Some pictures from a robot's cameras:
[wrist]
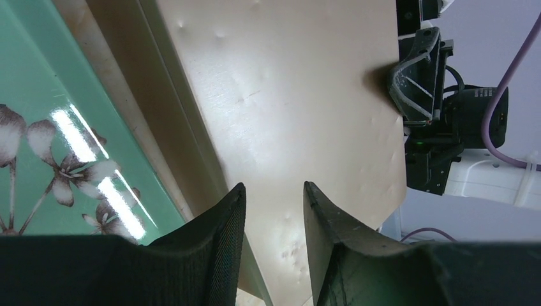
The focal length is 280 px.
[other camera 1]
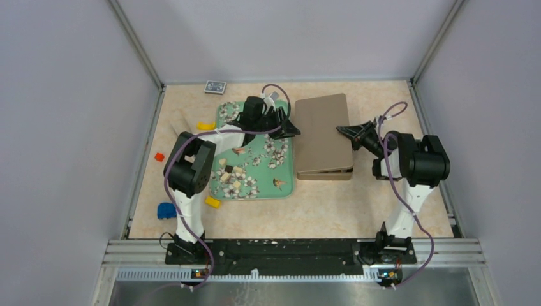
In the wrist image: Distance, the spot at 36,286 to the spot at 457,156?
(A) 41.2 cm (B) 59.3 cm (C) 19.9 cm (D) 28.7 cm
(A) 41.2 cm
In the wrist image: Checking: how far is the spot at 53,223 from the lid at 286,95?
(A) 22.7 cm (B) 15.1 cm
(B) 15.1 cm
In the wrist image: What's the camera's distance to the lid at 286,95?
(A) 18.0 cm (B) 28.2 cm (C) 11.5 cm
(A) 18.0 cm
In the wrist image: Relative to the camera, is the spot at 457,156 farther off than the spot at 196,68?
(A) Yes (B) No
(A) Yes
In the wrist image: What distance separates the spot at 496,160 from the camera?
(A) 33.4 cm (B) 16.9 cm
(A) 33.4 cm
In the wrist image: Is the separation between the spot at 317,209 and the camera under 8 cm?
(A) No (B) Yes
(A) No
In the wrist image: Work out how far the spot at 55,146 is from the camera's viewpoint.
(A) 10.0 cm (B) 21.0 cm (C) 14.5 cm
(C) 14.5 cm
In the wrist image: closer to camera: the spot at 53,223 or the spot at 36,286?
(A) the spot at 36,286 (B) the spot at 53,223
(A) the spot at 36,286
